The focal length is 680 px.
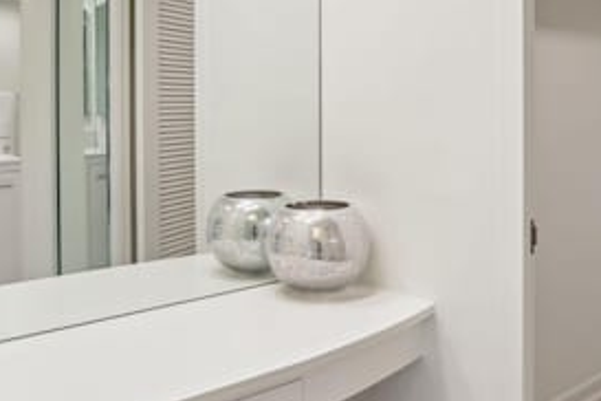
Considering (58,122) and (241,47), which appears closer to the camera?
(58,122)

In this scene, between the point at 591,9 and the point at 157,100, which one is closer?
the point at 157,100

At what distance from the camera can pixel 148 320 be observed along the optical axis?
69.2 inches

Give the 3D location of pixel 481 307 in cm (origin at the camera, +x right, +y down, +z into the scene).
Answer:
(45, 26, 170)

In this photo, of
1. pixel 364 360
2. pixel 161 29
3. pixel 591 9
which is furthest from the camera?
pixel 591 9

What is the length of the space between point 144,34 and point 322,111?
57 centimetres

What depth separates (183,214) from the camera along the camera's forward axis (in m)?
2.07

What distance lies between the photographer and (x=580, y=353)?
3104 mm

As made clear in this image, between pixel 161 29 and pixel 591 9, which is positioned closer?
pixel 161 29

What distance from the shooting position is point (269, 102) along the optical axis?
212cm

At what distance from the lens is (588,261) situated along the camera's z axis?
122 inches

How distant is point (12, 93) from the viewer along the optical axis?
5.55ft

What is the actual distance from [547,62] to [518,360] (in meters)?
1.58

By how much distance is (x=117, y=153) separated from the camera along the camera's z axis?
1920mm

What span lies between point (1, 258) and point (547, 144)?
2.09 metres

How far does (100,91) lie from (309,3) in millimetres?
688

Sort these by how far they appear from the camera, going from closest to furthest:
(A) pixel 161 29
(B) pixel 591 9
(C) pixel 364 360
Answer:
(C) pixel 364 360
(A) pixel 161 29
(B) pixel 591 9

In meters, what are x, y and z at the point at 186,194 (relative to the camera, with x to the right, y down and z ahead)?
(-0.34, -0.03, 2.08)

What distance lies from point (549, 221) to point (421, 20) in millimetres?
1441

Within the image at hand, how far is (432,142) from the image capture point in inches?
69.3

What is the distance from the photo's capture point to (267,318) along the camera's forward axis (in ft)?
5.76

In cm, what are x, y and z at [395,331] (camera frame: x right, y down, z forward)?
(23, 31, 169)

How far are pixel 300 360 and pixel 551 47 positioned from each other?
1.94m
